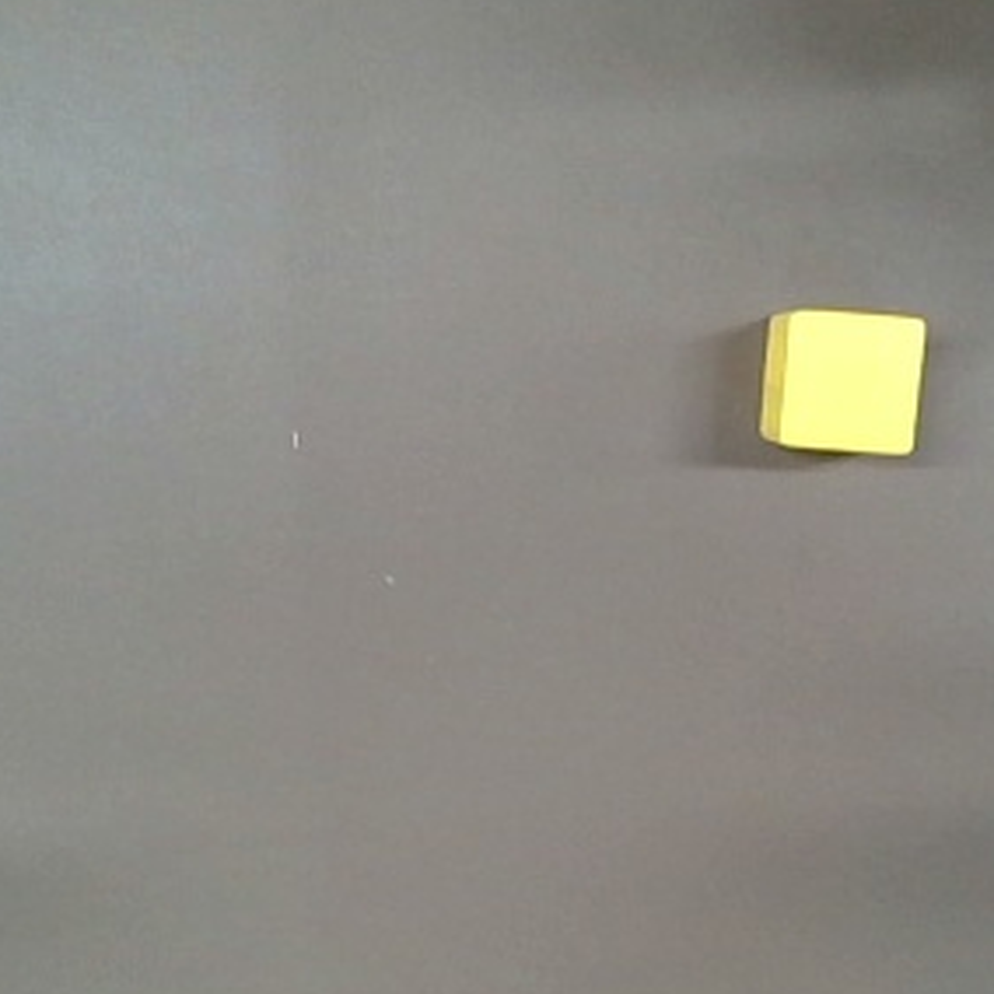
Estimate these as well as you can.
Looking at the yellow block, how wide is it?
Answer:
2.1 inches
